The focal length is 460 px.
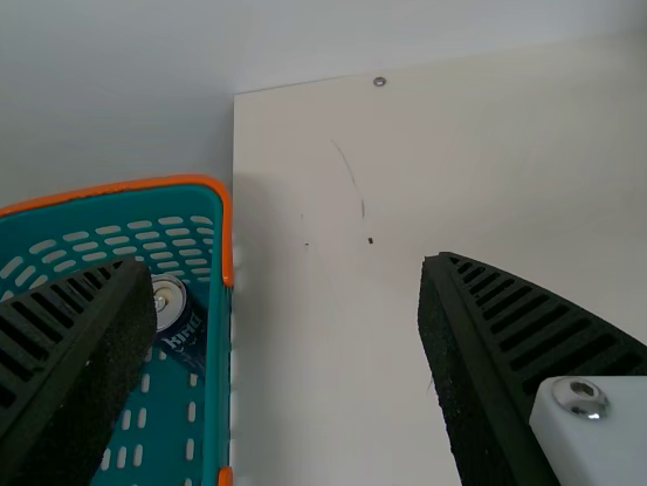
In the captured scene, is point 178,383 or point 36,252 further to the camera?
point 178,383

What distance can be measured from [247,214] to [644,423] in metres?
0.402

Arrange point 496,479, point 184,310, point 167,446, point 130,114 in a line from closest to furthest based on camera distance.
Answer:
point 496,479, point 184,310, point 167,446, point 130,114

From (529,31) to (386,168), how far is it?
231mm

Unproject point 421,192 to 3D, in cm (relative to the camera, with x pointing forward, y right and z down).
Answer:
(43.1, 9.3, -4.8)

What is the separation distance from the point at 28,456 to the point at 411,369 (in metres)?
0.317

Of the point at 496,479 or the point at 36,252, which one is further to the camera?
the point at 36,252

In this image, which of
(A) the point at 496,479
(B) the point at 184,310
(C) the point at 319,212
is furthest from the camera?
(C) the point at 319,212

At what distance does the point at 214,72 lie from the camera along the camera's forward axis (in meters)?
0.497

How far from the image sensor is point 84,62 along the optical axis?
471mm

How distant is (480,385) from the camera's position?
0.260 feet

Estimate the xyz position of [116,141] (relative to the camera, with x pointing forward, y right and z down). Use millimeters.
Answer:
(568, -262, -129)

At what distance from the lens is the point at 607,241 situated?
0.386 m

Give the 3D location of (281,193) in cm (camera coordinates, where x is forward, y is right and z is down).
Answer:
(45.0, -4.2, -4.9)

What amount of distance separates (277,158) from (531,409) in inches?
16.68

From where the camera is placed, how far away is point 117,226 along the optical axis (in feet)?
1.512

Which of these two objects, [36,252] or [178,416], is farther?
[178,416]

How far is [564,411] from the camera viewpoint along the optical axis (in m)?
0.066

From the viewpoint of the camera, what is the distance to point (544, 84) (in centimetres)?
47.9

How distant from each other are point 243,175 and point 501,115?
0.892 feet

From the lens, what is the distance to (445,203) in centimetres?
42.3

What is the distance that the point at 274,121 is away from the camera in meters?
0.499

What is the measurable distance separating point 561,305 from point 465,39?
478 mm
